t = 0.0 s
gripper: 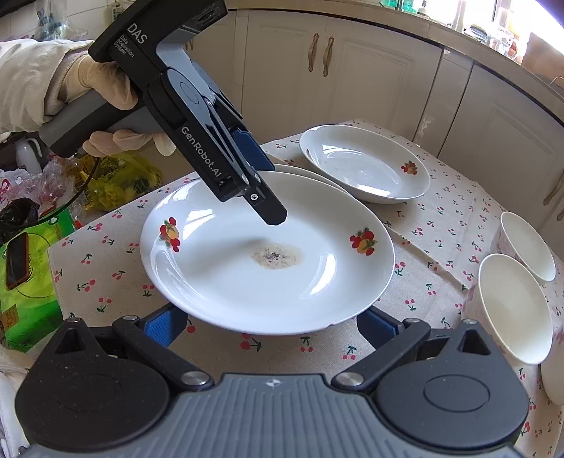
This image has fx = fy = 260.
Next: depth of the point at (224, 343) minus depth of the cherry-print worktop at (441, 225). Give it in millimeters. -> about -112 mm
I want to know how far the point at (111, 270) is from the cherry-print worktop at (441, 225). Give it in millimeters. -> about 364 mm
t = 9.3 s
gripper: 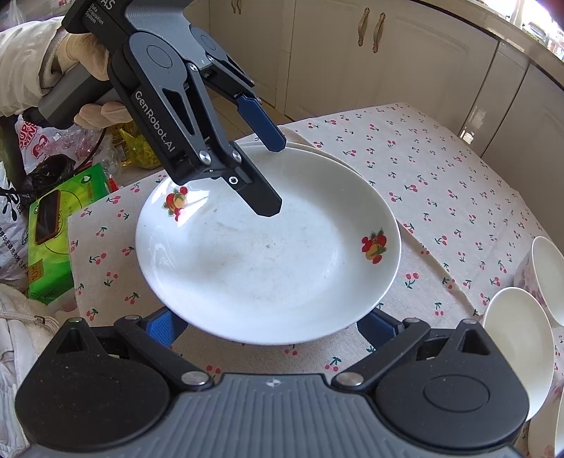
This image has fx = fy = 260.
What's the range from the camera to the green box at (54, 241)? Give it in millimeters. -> about 449 mm
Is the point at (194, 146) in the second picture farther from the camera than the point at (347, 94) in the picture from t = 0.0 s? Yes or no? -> no
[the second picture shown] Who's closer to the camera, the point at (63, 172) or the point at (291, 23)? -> the point at (63, 172)
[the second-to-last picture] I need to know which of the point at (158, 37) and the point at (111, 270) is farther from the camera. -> the point at (111, 270)
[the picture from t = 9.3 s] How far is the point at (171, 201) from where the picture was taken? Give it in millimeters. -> about 163 mm
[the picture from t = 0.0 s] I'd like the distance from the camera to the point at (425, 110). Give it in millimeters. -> about 558 mm
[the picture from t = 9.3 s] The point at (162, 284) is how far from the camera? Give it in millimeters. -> about 123 mm
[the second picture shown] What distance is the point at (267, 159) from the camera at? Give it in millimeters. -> about 208 mm
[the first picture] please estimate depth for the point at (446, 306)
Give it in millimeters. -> about 200 mm
